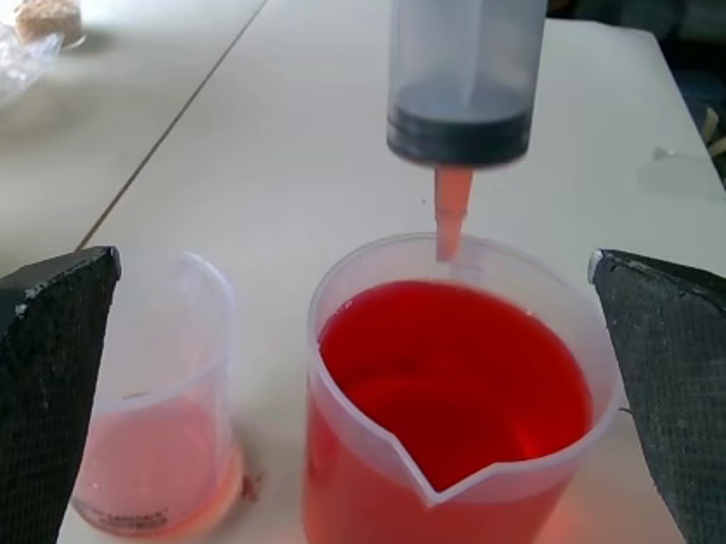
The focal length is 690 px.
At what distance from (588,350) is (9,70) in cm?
42.9

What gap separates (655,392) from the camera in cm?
9.0

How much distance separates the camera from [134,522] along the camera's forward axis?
0.794 ft

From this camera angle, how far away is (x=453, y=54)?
15.6 centimetres

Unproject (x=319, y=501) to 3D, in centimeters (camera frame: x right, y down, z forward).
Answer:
(-1.4, 7.4, 22.5)

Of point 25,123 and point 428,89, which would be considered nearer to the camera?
point 428,89

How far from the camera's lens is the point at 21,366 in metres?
0.067

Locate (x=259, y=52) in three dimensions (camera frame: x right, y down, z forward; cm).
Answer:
(-8.8, -18.6, 56.4)

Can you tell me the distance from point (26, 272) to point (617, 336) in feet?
0.258

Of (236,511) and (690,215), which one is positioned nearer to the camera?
(236,511)

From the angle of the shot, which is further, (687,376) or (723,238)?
(723,238)

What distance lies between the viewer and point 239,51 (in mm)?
563

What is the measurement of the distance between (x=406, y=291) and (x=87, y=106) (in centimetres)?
33.5

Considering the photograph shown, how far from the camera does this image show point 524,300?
9.45 inches

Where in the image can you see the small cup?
(158, 399)

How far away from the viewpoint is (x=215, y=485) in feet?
0.855

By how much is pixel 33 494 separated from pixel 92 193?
1.183 ft

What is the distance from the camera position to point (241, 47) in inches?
22.43
